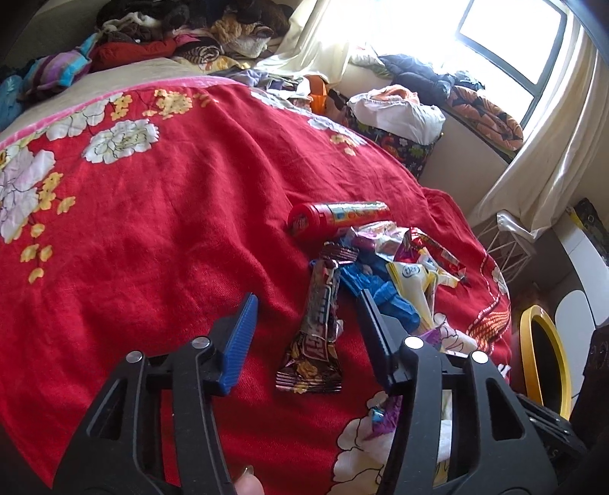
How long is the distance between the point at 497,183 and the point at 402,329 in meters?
1.362

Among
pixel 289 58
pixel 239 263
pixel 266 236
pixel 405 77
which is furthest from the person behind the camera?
pixel 289 58

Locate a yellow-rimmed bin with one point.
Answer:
(544, 358)

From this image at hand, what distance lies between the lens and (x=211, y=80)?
1.479 ft

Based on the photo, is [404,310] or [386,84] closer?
[404,310]

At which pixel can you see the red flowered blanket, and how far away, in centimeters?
(152,228), 13.8 centimeters

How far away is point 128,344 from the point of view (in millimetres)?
88

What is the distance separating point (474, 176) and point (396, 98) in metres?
0.703

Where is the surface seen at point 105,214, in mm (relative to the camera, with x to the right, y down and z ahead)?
(-154, -21, 132)

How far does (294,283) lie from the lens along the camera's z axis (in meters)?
0.139

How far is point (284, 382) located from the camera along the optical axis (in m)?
0.102

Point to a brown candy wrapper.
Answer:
(315, 324)

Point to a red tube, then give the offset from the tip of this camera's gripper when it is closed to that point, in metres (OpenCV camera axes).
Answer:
[338,217], offset (0.025, -0.053, 0.035)

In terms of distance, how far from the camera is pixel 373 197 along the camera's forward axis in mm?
268

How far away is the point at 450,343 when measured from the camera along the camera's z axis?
16.4 centimetres

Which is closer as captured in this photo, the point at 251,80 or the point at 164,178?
the point at 164,178

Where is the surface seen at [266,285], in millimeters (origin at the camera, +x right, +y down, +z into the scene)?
(-21, 24, 127)

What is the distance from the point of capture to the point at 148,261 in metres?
0.120

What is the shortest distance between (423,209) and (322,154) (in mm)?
151

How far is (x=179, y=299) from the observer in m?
0.109

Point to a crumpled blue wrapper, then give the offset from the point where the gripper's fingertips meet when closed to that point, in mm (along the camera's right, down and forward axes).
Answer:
(385, 297), offset (50, -1, 4)

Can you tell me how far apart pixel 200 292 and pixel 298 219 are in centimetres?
8.3
